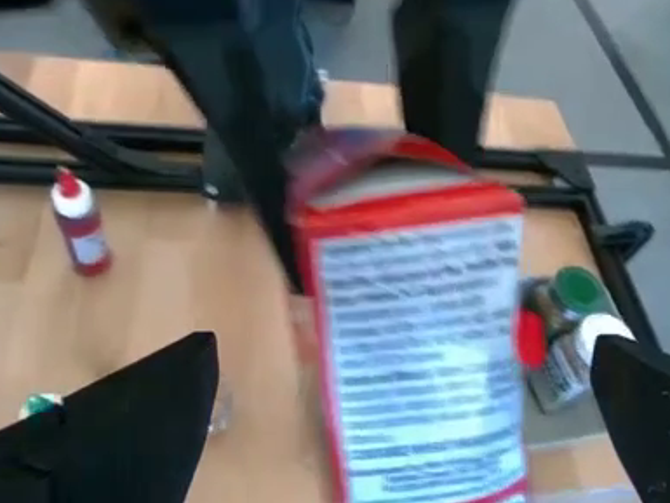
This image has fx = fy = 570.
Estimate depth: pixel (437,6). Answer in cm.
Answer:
11.7 centimeters
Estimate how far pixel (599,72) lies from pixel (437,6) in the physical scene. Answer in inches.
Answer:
102.2 inches
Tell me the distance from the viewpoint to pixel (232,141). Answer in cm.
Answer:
11.3 centimeters
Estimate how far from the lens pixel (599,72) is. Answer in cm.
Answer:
235.8 centimeters
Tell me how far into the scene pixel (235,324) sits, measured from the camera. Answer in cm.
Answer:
50.7 centimeters
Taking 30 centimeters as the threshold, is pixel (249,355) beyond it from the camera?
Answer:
yes
